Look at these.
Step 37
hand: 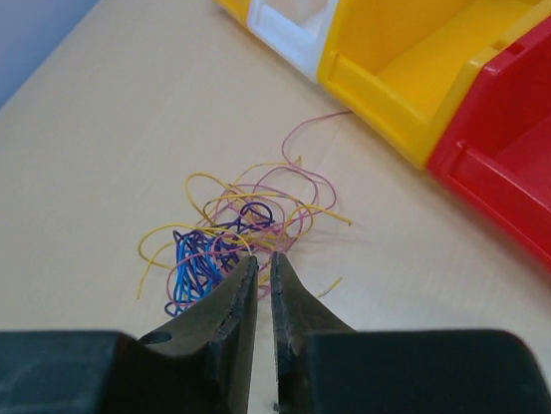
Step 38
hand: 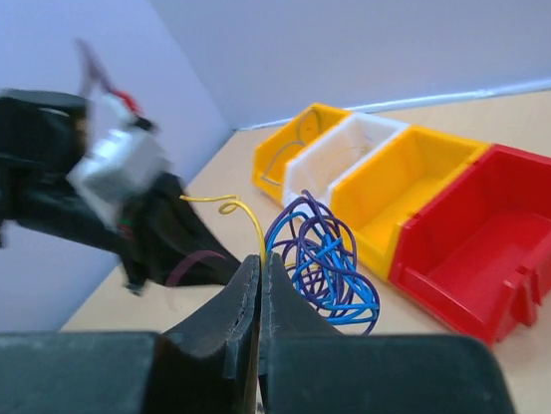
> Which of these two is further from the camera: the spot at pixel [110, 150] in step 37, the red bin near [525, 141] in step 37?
spot at pixel [110, 150] in step 37
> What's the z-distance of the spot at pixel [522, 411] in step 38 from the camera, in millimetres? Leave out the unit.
296
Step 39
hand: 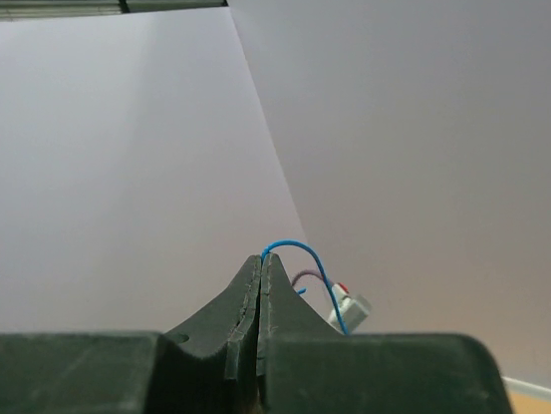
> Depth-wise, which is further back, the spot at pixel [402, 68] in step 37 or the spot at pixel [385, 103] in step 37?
spot at pixel [402, 68] in step 37
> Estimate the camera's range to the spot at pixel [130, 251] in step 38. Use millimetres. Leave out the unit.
311
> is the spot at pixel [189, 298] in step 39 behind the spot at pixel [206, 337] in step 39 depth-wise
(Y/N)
Y
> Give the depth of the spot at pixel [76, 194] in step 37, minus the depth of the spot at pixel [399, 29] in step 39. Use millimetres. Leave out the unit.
-272
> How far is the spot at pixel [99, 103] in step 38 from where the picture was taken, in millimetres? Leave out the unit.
788
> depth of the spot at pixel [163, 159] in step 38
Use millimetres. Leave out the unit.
280
